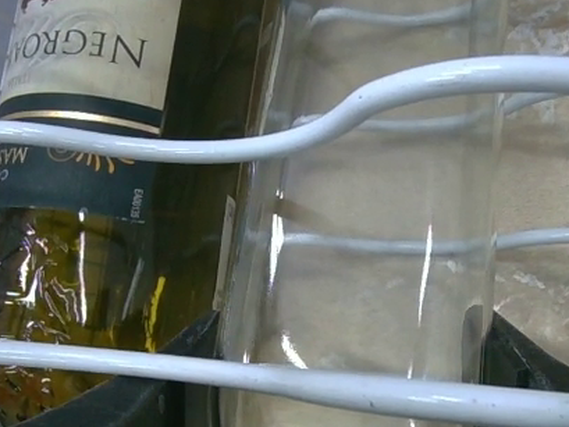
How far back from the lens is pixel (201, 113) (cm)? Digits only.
18.6

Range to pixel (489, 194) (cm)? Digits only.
17.5

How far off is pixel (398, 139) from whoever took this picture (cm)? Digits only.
18.2

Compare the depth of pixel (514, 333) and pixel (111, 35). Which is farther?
pixel (111, 35)

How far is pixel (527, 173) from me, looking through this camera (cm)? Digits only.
17.3

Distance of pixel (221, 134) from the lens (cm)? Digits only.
19.1

